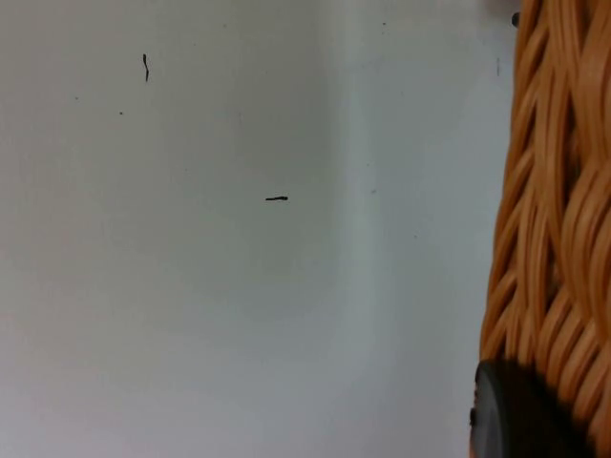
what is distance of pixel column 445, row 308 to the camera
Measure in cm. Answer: About 42.8cm.
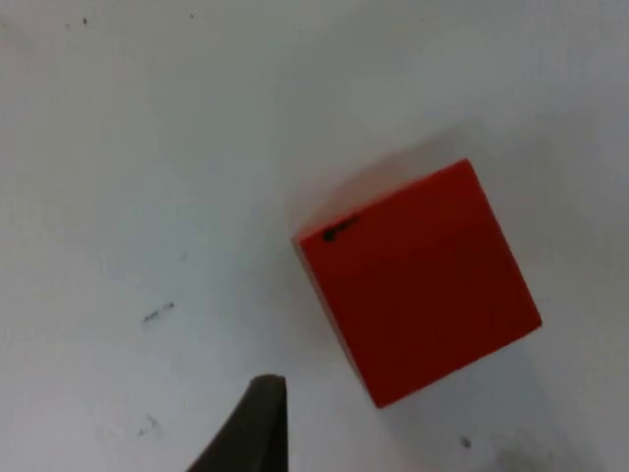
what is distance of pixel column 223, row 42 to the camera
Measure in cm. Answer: About 20.0cm.
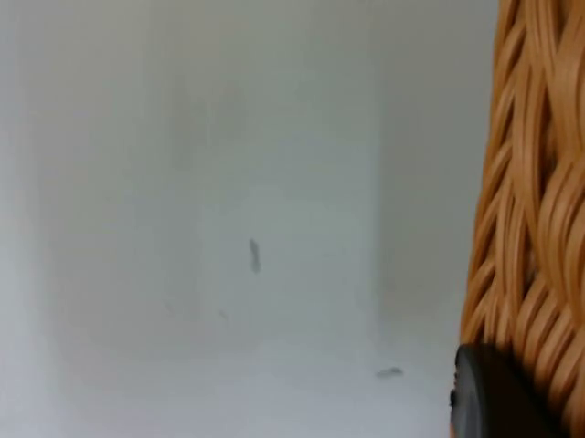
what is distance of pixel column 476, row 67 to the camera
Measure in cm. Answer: About 25.0cm.
